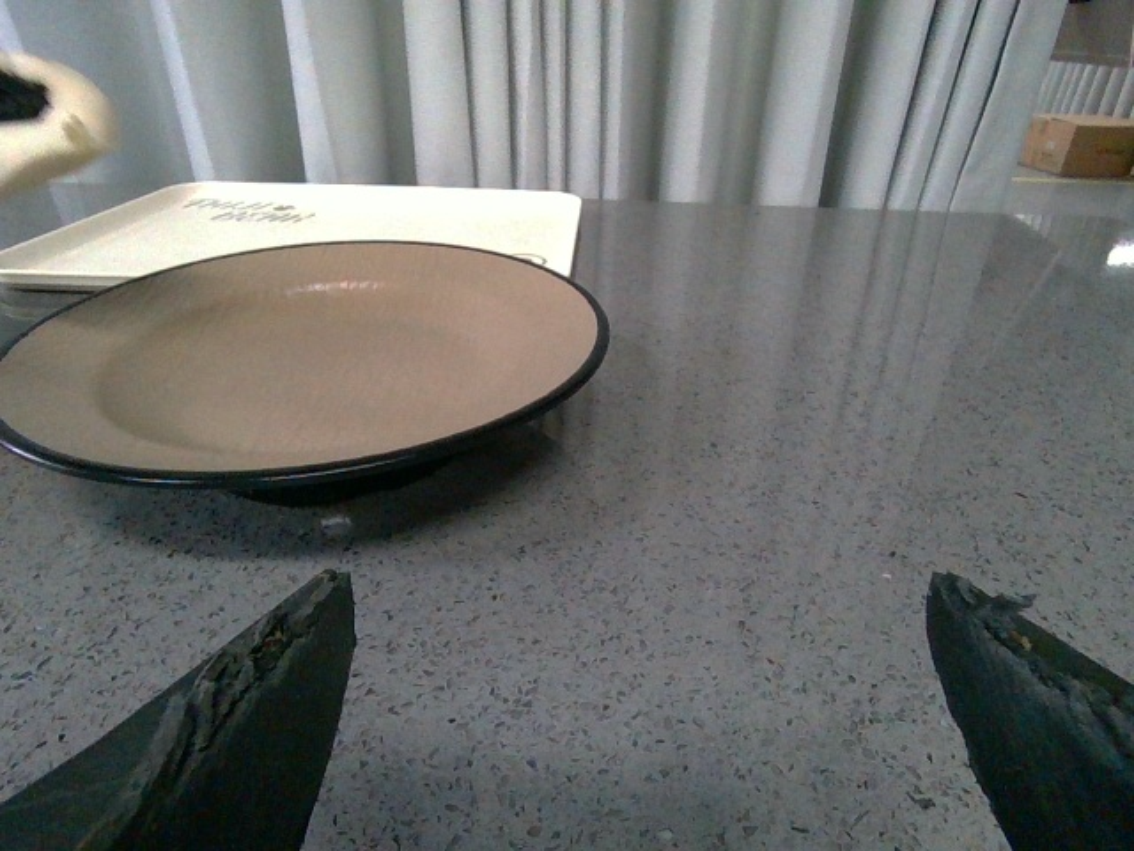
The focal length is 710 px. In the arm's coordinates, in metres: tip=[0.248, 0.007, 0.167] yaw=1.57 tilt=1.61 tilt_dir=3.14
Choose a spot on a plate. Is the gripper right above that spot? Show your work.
Plate: pixel (303, 346)
Spot straight below the gripper: below the image
Error right in the image ≈ -0.132 m
Error up in the image ≈ 0.228 m
Image right, in the arm's axes = (cos(yaw), sin(yaw)) = (cos(1.57), sin(1.57)) = (0.001, 1.000)
Image up, in the arm's axes = (-sin(yaw), cos(yaw)) = (-1.000, 0.001)
Move = error right * image right + error up * image up = -0.132 * (0.001, 1.000) + 0.228 * (-1.000, 0.001) = (-0.228, -0.132) m
New position = tip + move = (0.248, 0.007) + (-0.228, -0.132) = (0.020, -0.125) m
Length of the move = sqrt((-0.228)^2 + (-0.132)^2) = 0.263 m
Lined up (within 0.02 m)? 0.263 >= 0.02, so no
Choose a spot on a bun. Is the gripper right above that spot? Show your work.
Bun: pixel (45, 116)
Spot straight below the gripper: below the image
Error right in the image ≈ -0.216 m
Error up in the image ≈ 0.226 m
Image right, in the arm's axes = (cos(yaw), sin(yaw)) = (cos(1.57), sin(1.57)) = (0.001, 1.000)
Image up, in the arm's axes = (-sin(yaw), cos(yaw)) = (-1.000, 0.001)
Move = error right * image right + error up * image up = -0.216 * (0.001, 1.000) + 0.226 * (-1.000, 0.001) = (-0.226, -0.216) m
New position = tip + move = (0.248, 0.007) + (-0.226, -0.216) = (0.022, -0.209) m
Length of the move = sqrt((-0.226)^2 + (-0.216)^2) = 0.313 m
Lined up (within 0.02 m)? 0.313 >= 0.02, so no
